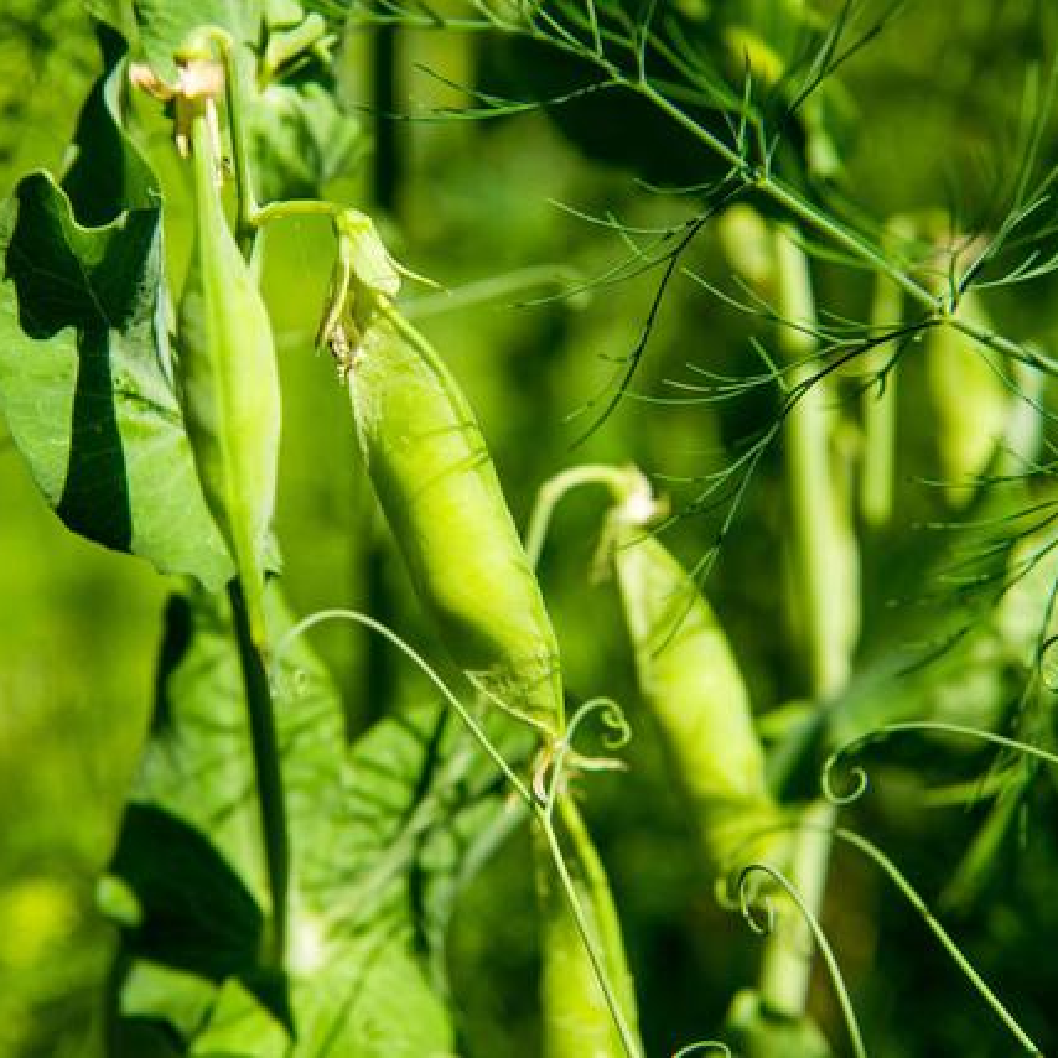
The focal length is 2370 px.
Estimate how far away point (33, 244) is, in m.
0.323
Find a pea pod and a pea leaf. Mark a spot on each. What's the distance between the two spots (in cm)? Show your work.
Pea pod: pixel (226, 372), depth ≈ 30.6 cm
Pea leaf: pixel (95, 348), depth ≈ 33.3 cm
Gap in the image plane ≈ 2.2 cm
Depth gap = 33.3 − 30.6 = 2.7 cm
Distance = √(gap in the image plane² + depth gap²) = √(2.2² + 2.7²) = 3.5 cm
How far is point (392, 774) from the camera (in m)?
0.404
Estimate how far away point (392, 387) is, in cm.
32.1
